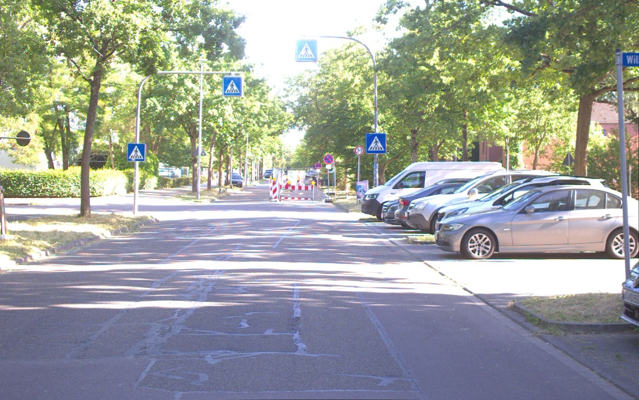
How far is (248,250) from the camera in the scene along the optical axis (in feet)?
77.1

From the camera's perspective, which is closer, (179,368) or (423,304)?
(179,368)

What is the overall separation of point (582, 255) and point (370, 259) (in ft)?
14.5

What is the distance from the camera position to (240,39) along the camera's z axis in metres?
37.9

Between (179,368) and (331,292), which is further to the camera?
(331,292)

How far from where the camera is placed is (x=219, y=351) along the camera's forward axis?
33.0 ft

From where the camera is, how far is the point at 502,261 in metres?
21.1

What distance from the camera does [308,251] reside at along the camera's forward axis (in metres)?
23.5

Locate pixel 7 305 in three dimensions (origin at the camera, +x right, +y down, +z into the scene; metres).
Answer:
(-3.74, 1.31, 13.79)

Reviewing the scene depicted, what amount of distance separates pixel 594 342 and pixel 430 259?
34.9 feet

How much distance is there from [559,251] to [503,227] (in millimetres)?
1176

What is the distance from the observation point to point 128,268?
63.8 ft

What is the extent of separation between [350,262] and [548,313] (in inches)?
329

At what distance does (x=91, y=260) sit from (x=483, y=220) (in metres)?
7.42

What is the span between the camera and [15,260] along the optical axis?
66.4 ft

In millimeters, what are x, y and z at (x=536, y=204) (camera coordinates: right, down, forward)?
(4202, 167, 21833)

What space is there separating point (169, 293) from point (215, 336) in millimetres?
4141

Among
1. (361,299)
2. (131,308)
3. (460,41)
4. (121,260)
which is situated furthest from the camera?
(460,41)

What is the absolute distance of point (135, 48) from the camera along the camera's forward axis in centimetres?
3511

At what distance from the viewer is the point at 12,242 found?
2285 cm

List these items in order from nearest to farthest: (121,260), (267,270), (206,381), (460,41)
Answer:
(206,381) → (267,270) → (121,260) → (460,41)

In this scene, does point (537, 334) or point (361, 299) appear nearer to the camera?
point (537, 334)

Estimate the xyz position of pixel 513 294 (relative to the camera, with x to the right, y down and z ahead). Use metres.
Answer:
(2.64, 1.32, 15.35)
